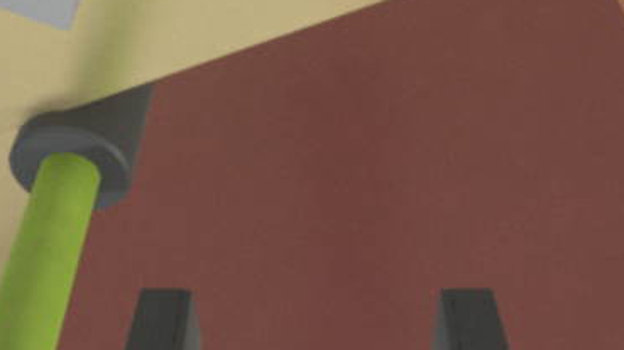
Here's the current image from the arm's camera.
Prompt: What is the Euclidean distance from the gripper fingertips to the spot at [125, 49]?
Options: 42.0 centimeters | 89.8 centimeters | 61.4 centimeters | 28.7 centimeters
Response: 42.0 centimeters

